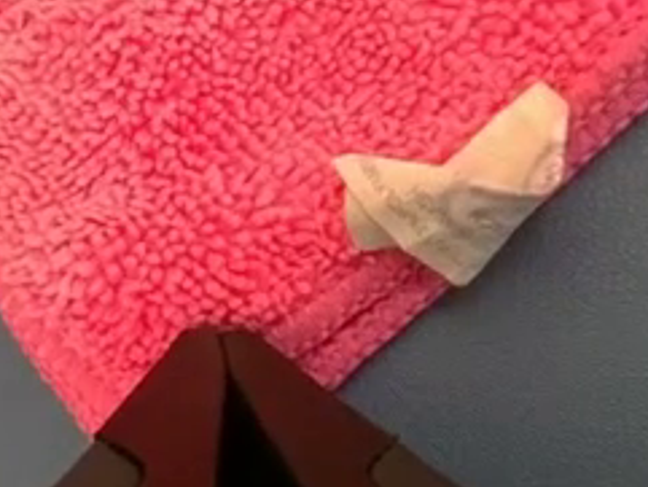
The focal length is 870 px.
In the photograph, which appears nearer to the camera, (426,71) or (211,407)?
(211,407)

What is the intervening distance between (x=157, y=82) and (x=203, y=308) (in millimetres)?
32

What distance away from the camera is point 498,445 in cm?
10.6

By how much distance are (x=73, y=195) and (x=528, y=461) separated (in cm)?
6.7

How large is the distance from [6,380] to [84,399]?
17 mm

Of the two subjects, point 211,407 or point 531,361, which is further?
point 531,361

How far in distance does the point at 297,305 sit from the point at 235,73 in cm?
3.2

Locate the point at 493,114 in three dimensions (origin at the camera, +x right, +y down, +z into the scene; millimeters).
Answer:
(19, -15, 109)

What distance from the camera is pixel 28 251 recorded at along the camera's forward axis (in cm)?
12.1

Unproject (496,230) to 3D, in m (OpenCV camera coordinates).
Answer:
(0.019, -0.002, 0.104)

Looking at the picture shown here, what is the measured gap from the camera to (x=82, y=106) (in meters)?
0.12

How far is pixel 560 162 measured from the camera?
0.10 metres

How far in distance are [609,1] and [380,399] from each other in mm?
53

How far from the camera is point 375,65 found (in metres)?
0.11

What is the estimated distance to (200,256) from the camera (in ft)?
0.38

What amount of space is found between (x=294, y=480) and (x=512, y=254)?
0.05 m

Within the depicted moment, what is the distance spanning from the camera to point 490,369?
10.8 centimetres

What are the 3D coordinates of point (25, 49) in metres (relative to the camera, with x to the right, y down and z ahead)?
(-0.045, -0.029, 0.126)

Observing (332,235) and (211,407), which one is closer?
(211,407)

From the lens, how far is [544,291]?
10.9 cm

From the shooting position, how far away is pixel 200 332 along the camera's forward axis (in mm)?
103
